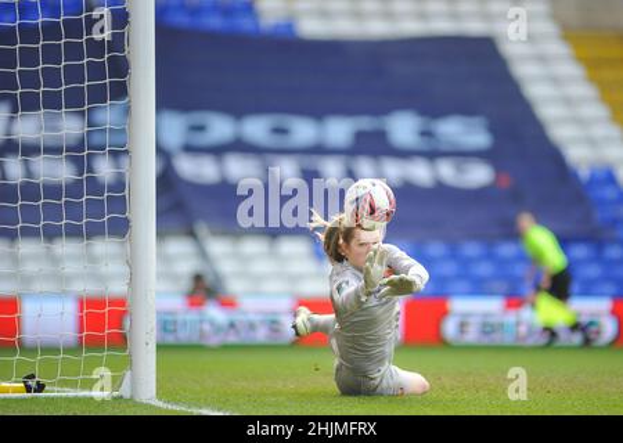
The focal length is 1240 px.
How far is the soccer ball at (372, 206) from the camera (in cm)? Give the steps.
Opposite edges: (343, 204), (396, 204)
Physical size ≈ 25.5 cm
Size in pixels = 396 − 343 = 53 px
Distance = focal length × physical size / size in pixels = 1240 × 25.5 / 53 = 596.6 cm
